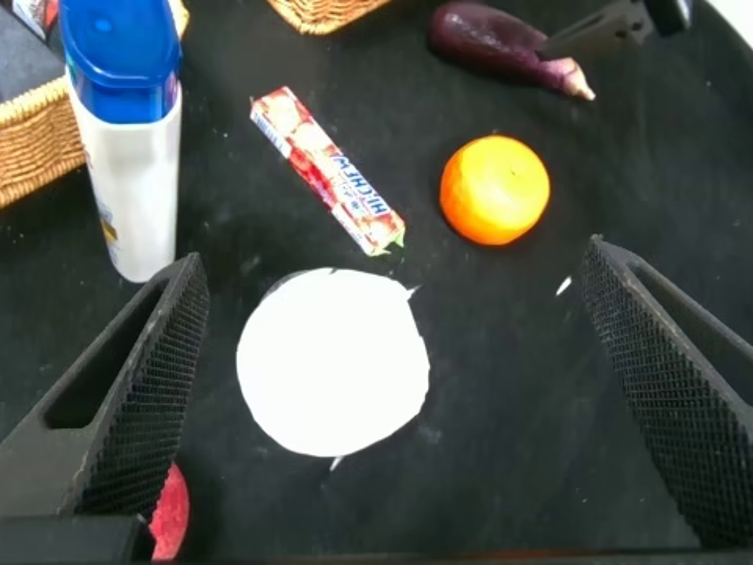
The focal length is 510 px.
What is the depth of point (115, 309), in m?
0.27
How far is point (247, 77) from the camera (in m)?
0.35
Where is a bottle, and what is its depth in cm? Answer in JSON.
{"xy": [120, 36], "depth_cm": 14.5}
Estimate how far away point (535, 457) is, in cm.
32.5
